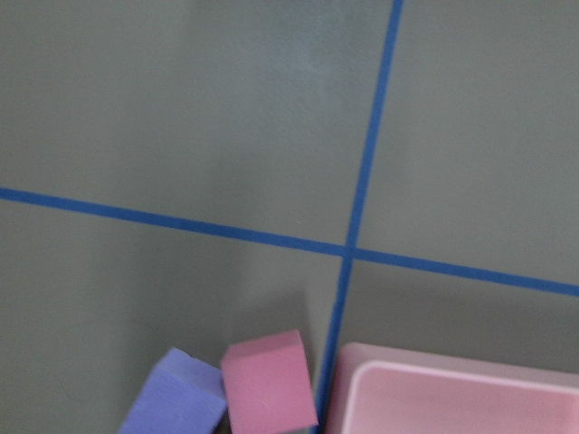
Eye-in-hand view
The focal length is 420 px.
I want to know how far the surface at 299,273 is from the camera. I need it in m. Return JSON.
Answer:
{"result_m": 0.365}
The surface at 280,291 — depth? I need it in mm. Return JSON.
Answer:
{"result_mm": 363}
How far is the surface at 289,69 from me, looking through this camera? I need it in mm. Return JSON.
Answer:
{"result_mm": 378}
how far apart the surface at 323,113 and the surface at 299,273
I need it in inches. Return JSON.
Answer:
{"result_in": 5.7}
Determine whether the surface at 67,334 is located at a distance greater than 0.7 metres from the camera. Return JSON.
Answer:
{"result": false}
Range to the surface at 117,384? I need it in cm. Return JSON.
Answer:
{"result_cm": 35.0}
